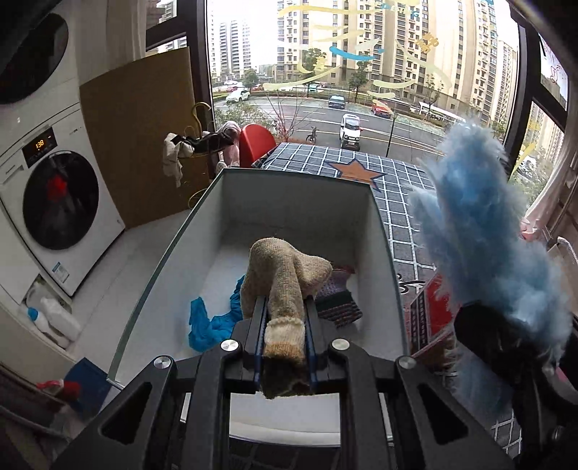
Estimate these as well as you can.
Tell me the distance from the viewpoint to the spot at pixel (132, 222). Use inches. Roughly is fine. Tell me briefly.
The spot at pixel (132, 222) has a depth from the camera of 46 in.
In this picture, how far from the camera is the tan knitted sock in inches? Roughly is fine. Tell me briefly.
In camera coordinates, the tan knitted sock has a depth of 4 in.
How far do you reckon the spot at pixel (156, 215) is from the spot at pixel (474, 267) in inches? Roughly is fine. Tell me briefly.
Going straight from the spot at pixel (156, 215) to the spot at pixel (474, 267) covers 57 in.
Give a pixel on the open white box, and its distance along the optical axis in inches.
(380, 233), 8 in
